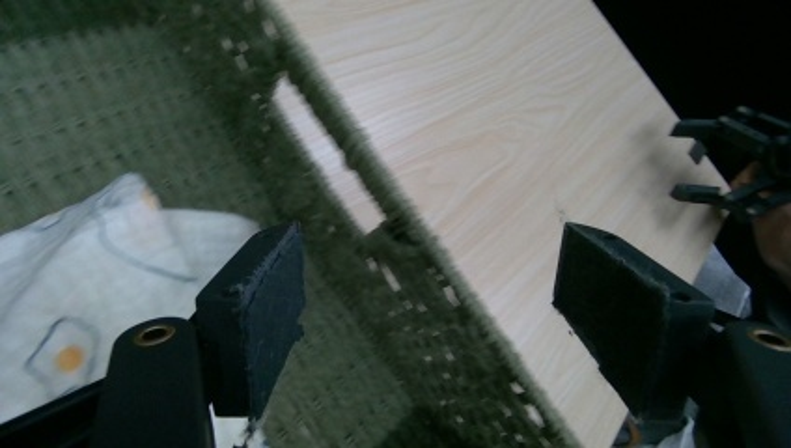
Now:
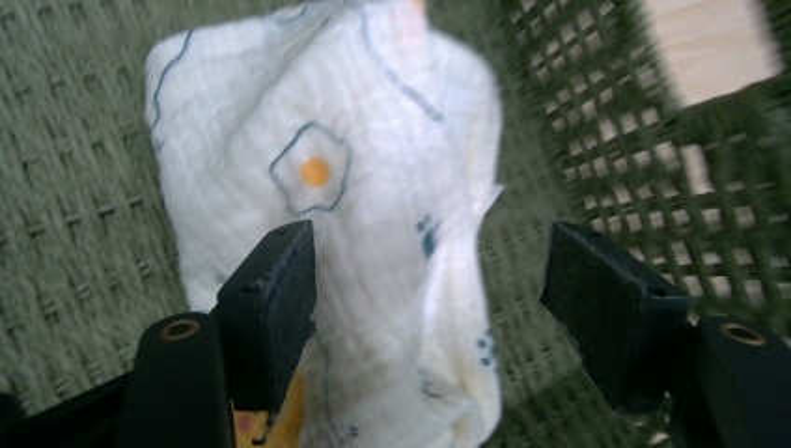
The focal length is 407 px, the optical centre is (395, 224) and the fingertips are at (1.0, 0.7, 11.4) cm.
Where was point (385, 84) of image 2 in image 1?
[128, 271]
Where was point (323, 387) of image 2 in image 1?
out of view
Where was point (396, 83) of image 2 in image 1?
[139, 266]
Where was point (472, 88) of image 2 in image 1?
[234, 239]
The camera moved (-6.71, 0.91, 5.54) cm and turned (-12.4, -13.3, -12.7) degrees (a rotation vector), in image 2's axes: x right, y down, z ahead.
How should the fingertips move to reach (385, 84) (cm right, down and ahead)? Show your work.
Same point in image 1: (128, 271)
Lens distortion: small
Without the rotation = (128, 271) rotated by (12.4, 13.3, 12.7) degrees = (250, 138)
Shift in x = 250 − 385 = -135 px
Pixels from centre = 250 − 395 = -145 px
Depth = (focal length × move right − pixels from centre × move ahead) ÷ shift = (407 × (-6.71) − (-145) × 5.54) ÷ (-135) = (-2730.97 − (-803.3)) ÷ (-135) = -1927.67 ÷ (-135) = 14.3 cm
Right of the camera = (x − centre x) × depth ÷ focal length = (385 − 395) × 14.3 ÷ 407 = -0.4 cm
Down from the camera = (y − centre y) × depth ÷ focal length = (84 − 224) × 14.3 ÷ 407 = -4.9 cm
From the fingertips = (right, down, depth) − fingertips = (-0.4, -4.9, 14.3) − (1.0, 0.7, 11.4) = (-1.4, -5.6, 2.9) cm
Would the fingertips close on that exact spot? no
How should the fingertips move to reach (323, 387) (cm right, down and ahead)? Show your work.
Same point in image 1: out of view, so can't triangulate
Depth by eye ≈ 13.1 cm
Right of the camera = (x − centre x) × depth ÷ focal length = (323 − 395) × 13.1 ÷ 407 = -2.3 cm
Down from the camera = (y − centre y) × depth ÷ focal length = (387 − 224) × 13.1 ÷ 407 = 5.2 cm
From the fingertips = (right, down, depth) − fingertips = (-2.3, 5.2, 13.1) − (1.0, 0.7, 11.4) = (-3.3, 4.5, 1.7) cm
Would the fingertips close on that exact spot? no
